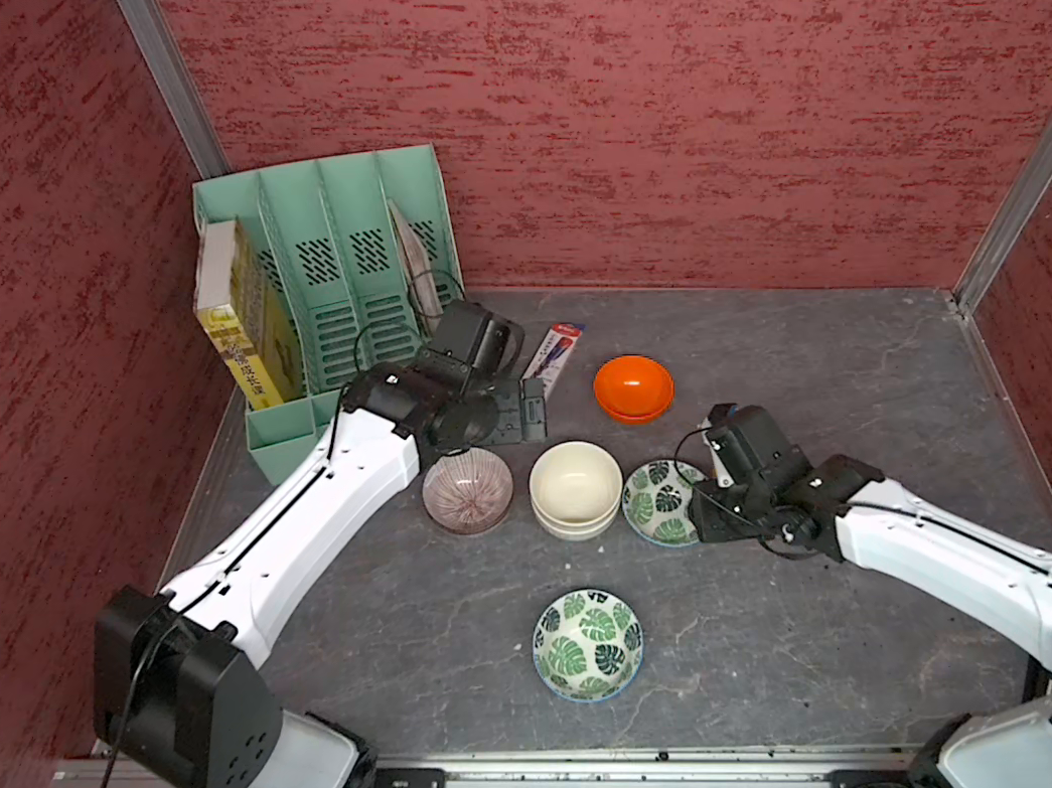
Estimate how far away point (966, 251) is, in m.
1.211
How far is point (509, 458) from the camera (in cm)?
92.8
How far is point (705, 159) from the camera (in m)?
1.069
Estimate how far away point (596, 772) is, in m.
0.788
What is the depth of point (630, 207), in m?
1.141
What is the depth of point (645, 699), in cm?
82.5
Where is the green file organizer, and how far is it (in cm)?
(352, 246), 113.9 cm
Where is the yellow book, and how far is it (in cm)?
(248, 312), 89.7 cm
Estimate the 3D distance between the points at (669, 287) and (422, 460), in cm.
78.1
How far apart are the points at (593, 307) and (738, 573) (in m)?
0.499
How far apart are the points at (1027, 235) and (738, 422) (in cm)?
74.0
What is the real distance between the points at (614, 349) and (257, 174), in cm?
57.2
